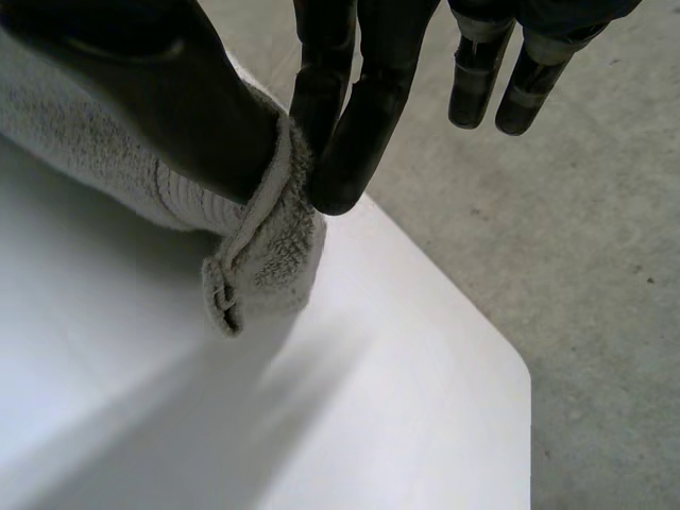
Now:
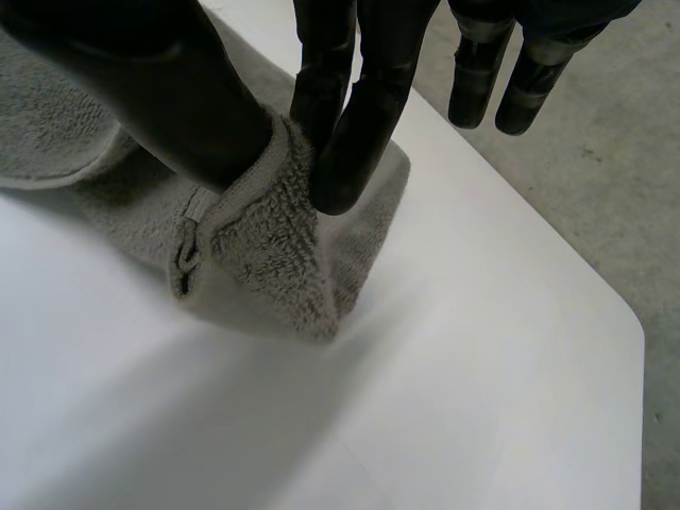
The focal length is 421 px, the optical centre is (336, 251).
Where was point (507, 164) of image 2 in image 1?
[407, 220]
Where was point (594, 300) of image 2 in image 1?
[487, 348]
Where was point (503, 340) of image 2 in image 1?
[400, 397]
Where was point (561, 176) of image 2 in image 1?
[454, 233]
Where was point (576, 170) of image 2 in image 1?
[467, 227]
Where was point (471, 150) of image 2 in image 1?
[374, 206]
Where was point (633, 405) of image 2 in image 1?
[522, 449]
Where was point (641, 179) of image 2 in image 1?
[520, 236]
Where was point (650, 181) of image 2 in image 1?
[527, 238]
